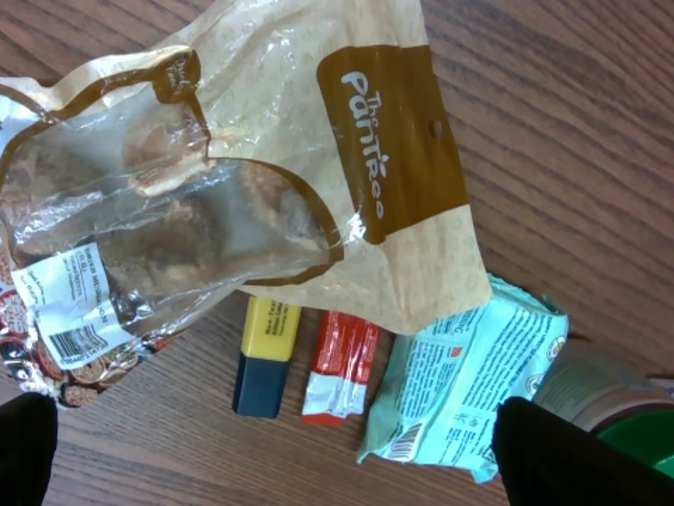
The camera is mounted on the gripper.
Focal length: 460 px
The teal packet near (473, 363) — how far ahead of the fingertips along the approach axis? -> Around 0.101 m forward.
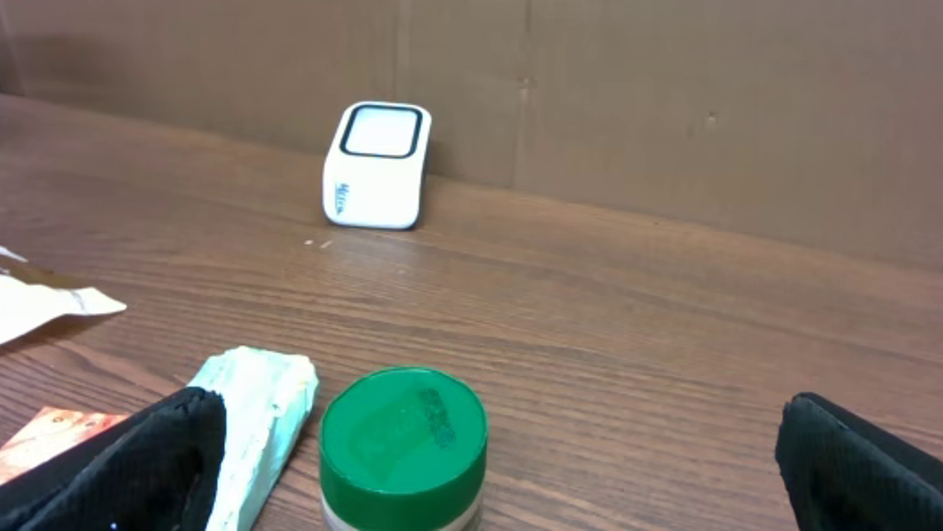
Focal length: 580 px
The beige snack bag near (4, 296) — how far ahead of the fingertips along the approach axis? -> Around 0.231 m forward.
